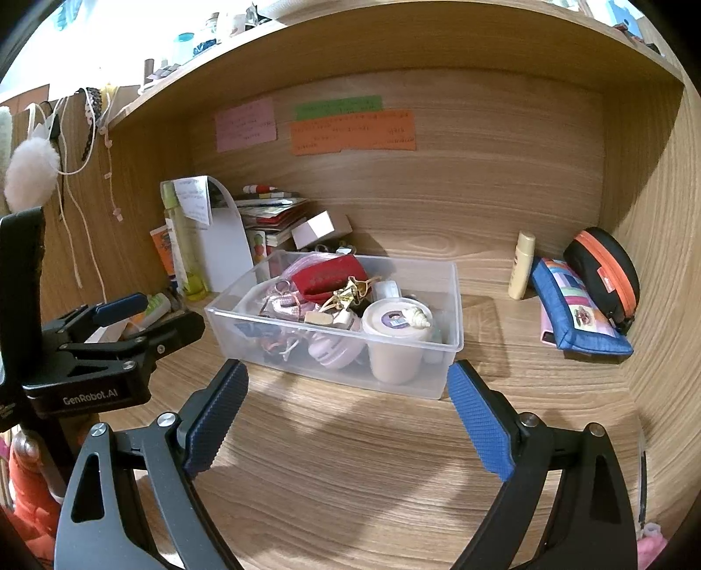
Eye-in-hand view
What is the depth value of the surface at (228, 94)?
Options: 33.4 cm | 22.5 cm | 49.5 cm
33.4 cm

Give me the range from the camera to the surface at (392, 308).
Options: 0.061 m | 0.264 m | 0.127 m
0.264 m

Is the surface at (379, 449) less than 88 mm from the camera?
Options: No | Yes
No

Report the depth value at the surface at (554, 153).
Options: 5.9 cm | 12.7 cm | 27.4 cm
27.4 cm

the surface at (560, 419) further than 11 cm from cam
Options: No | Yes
Yes

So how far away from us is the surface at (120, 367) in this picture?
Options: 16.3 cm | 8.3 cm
8.3 cm

